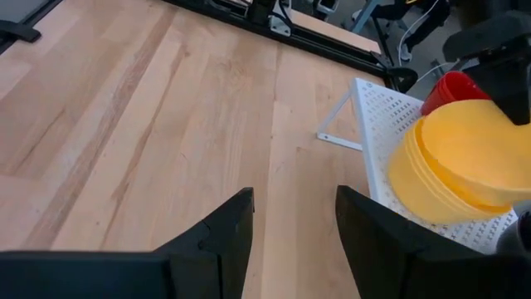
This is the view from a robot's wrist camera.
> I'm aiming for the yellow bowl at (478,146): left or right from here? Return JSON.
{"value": "right"}
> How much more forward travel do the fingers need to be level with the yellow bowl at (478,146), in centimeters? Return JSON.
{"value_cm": 16.3}
